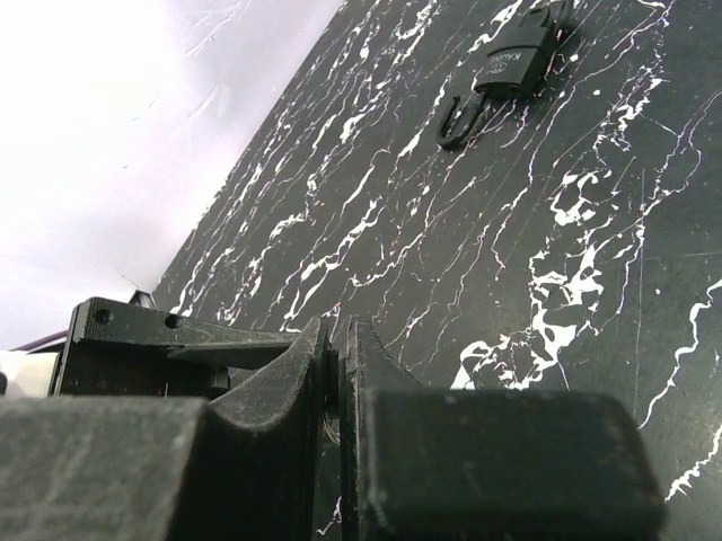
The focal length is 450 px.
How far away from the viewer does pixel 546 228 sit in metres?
0.295

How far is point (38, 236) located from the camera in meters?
0.638

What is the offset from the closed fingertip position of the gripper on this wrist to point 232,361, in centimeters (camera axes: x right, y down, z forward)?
(-6.2, 3.0, 9.2)

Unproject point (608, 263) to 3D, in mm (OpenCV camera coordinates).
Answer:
(144, -7, 258)

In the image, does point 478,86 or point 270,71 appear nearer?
point 478,86

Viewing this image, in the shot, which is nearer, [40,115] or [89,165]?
[40,115]

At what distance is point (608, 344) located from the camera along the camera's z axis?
0.783ft

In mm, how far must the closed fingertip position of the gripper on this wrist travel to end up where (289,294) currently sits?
316

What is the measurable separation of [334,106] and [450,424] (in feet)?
1.959

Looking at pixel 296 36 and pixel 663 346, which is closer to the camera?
pixel 663 346

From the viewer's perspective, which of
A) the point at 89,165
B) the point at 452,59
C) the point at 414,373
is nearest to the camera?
the point at 414,373

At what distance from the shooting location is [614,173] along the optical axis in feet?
0.919

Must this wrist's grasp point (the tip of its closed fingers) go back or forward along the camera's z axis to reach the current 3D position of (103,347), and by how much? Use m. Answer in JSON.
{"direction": "forward", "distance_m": 0.069}

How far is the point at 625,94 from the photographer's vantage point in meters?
0.300

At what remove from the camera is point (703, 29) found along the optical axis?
0.284 metres

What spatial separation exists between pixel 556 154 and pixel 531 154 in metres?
0.020

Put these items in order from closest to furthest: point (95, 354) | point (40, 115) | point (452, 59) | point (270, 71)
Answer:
point (95, 354), point (452, 59), point (40, 115), point (270, 71)

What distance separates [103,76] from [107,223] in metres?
0.212

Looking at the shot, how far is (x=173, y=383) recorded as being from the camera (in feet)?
0.800

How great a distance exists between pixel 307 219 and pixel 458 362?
0.887 feet

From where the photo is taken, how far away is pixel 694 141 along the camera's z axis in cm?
25.6

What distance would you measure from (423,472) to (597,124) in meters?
0.337

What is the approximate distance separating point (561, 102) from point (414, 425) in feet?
1.192

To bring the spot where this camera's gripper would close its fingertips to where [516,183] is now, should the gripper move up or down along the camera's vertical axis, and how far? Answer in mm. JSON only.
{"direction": "up", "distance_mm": 85}

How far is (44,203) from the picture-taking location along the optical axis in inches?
24.73

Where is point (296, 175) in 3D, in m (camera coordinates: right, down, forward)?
(-0.084, -0.127, 0.568)

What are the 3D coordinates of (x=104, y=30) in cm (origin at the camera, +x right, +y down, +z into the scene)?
(-35.1, -33.2, 59.7)
